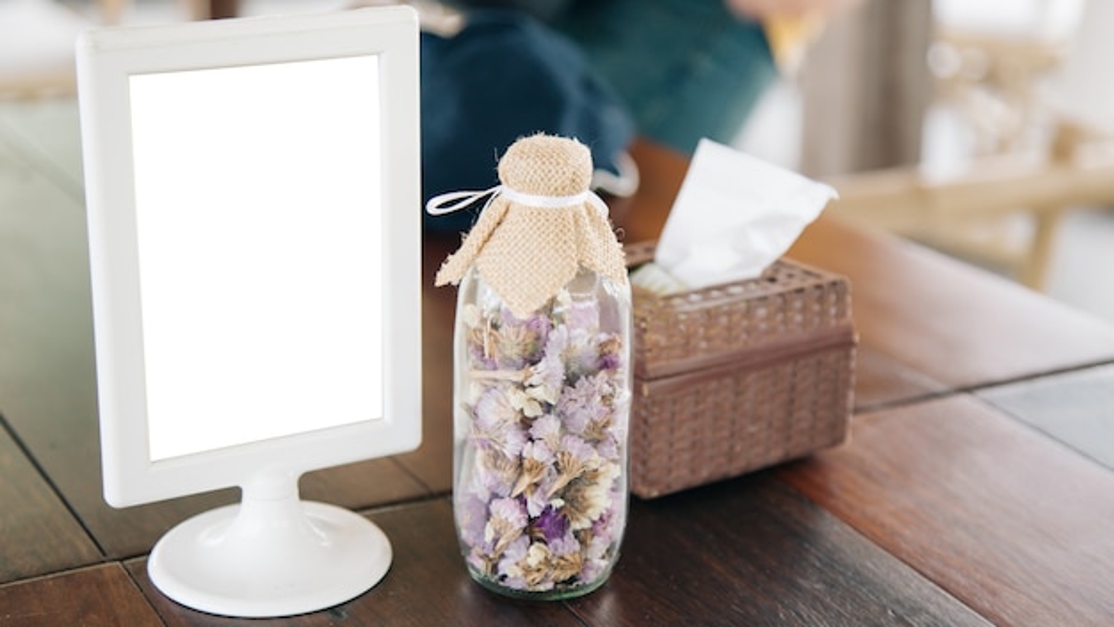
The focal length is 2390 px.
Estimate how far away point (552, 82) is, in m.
1.591
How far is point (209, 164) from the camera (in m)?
1.028
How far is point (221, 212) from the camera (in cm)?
103.8
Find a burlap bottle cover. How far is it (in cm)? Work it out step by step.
Location: (540, 227)
Opposite edges: (499, 294), (586, 148)
Apparent size = √((586 - 499)² + (294 - 148)²) = 170 px
True size ≈ 7.5 cm
Depth = focal length × true size / apparent size = 2390 × 7.5 / 170 = 105.4 cm
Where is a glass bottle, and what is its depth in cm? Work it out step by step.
Location: (541, 374)
Opposite edges: (538, 136), (541, 595)
Apparent size = √((541 - 538)² + (595 - 136)²) = 459 px
True size ≈ 20.6 cm
Depth = focal length × true size / apparent size = 2390 × 20.6 / 459 = 107.3 cm
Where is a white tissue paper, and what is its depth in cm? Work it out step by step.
Location: (735, 216)
Opposite edges: (632, 276), (808, 179)
Apparent size = √((808 - 632)² + (276 - 179)²) = 201 px
True size ≈ 10.2 cm
Depth = focal length × true size / apparent size = 2390 × 10.2 / 201 = 121.3 cm
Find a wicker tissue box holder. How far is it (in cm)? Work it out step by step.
Location: (737, 374)
Opposite edges: (630, 447), (849, 300)
Apparent size = √((849 - 630)² + (447 - 300)²) = 264 px
True size ≈ 13.3 cm
Depth = focal length × true size / apparent size = 2390 × 13.3 / 264 = 120.4 cm
